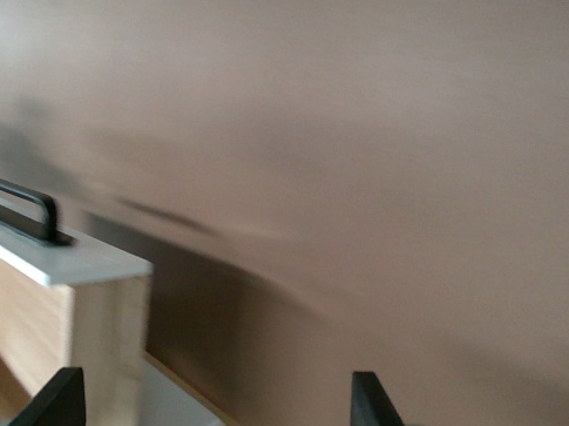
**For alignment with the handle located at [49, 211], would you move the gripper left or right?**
For the handle located at [49, 211], it's left.

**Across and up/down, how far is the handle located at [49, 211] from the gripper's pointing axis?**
The gripper should go 15.9 cm left and 3.6 cm up.

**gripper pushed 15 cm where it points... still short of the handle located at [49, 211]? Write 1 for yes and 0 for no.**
1

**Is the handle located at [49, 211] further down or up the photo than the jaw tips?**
The handle located at [49, 211] is further up in the photo.

